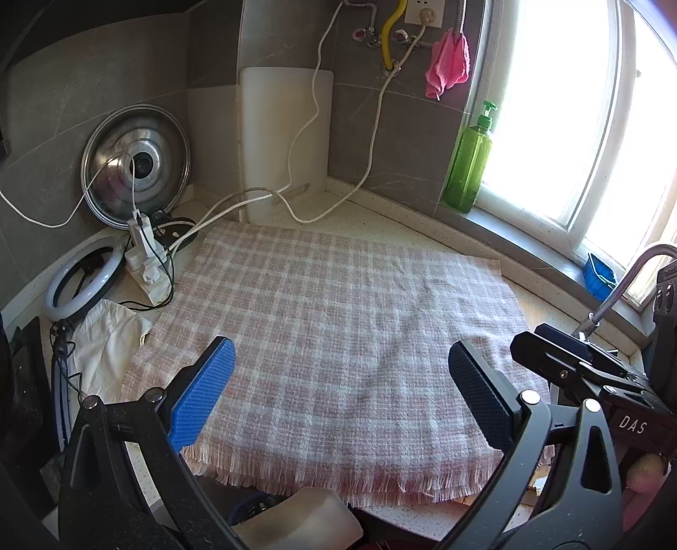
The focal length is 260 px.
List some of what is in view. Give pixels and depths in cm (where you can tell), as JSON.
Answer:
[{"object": "green soap bottle", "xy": [470, 165], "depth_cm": 53.5}, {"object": "white cutting board", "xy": [284, 144], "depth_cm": 52.2}, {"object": "ring light", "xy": [81, 284]}, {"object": "pot lid", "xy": [136, 165]}, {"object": "faucet", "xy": [626, 279]}]

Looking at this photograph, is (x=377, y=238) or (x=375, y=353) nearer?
(x=375, y=353)

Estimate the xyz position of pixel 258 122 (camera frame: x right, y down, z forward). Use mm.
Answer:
(-159, -288, 439)

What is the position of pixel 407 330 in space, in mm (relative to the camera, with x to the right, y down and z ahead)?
(105, 95, 388)

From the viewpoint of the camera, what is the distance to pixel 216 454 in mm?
223

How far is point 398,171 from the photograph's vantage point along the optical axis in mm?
598

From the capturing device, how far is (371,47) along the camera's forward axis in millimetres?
440

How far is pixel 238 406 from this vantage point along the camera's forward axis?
0.893ft

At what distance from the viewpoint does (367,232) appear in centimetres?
60.3

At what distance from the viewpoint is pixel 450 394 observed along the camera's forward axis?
300 mm

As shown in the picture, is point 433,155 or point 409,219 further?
point 409,219

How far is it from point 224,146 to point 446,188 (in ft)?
1.709

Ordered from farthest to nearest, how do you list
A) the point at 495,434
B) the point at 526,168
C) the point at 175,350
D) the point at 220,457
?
the point at 526,168 > the point at 175,350 > the point at 220,457 > the point at 495,434

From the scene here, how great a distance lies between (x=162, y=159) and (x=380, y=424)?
2.193ft

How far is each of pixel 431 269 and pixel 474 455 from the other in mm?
363

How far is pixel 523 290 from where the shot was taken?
0.518m

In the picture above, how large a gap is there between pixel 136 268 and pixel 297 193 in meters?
0.426

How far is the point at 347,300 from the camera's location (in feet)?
1.412
